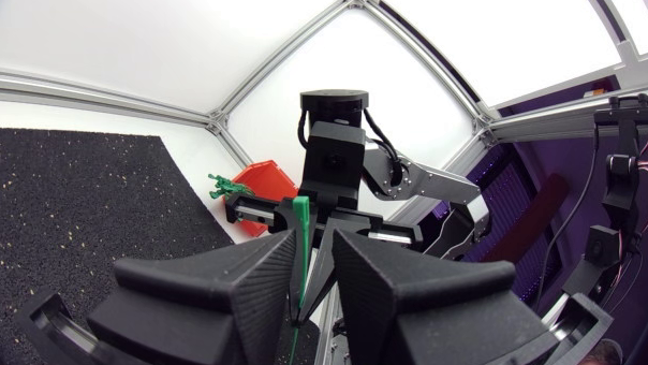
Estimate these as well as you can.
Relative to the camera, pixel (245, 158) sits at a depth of 845 millimetres.
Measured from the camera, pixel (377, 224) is 190 millimetres away.
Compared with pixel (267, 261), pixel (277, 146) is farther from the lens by 792 millimetres.
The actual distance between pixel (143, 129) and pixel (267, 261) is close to 592 millimetres.
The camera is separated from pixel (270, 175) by 732 millimetres.
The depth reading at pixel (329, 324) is 496 millimetres.
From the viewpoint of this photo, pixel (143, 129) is 457 millimetres away.
